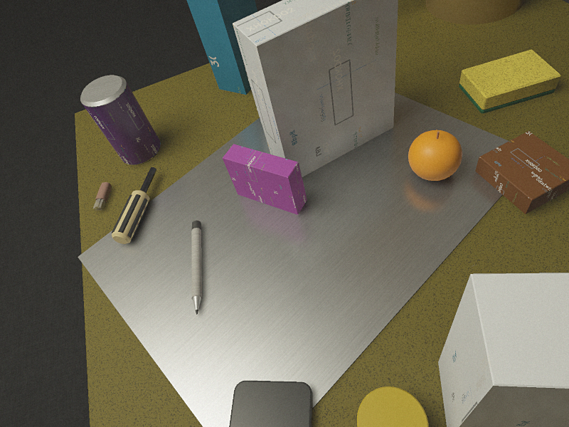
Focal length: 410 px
Operator: What distance is the plug at x=102, y=196 from the camera at? A rough figure will do.
Robot: Roughly 599 millimeters.
Operator: Is it the box at x=266, y=178 or the spot at pixel x=43, y=220 that's farther from the camera?
Robot: The spot at pixel x=43, y=220.
Operator: How much distance separates the camera from the sponge at x=508, y=81? A rough figure will do.
Robot: Roughly 564 millimeters.
Operator: What distance is the spot at pixel x=490, y=227 from the camera at? A rough figure will do.
Robot: Roughly 471 millimeters.
Operator: Depth estimate for the spot at pixel x=541, y=123, please. A rough figure will do.
Robot: Roughly 548 millimeters.
Operator: does the screwdriver at x=133, y=212 sit further than 310 millimeters away from the lens
Robot: Yes.
Operator: How much distance separates the camera from the spot at pixel x=361, y=24? A rough figure will do.
Robot: Roughly 443 millimeters.
